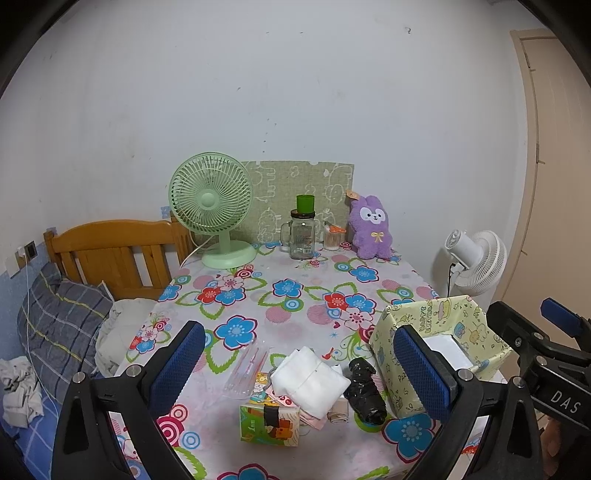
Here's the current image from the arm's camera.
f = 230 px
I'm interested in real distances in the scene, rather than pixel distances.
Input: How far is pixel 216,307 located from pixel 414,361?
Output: 458 mm
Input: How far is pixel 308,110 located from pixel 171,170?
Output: 496 mm
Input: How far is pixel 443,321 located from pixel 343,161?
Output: 577 mm
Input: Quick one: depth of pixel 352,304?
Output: 489 mm
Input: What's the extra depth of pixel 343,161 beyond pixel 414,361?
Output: 622 mm
